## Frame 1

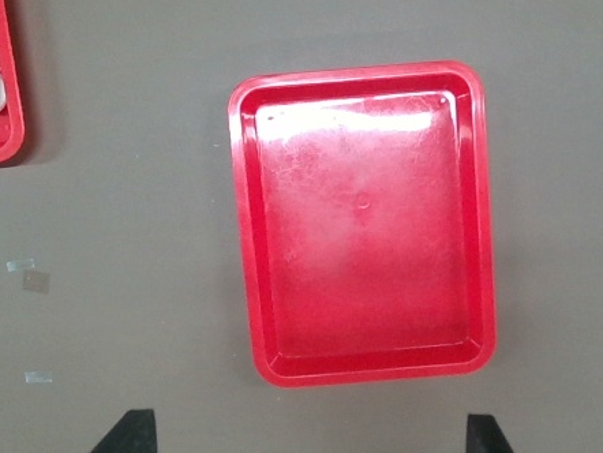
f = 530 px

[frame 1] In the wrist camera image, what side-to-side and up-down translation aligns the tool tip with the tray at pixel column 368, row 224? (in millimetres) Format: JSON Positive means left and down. {"left_mm": -34, "down_mm": -20}
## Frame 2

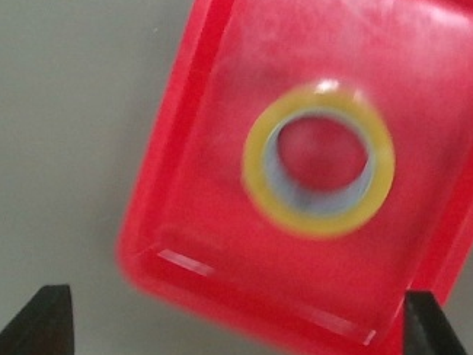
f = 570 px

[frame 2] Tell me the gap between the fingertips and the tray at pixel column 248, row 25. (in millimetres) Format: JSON {"estimate_mm": 313}
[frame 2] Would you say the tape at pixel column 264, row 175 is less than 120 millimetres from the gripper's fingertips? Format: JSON {"estimate": false}
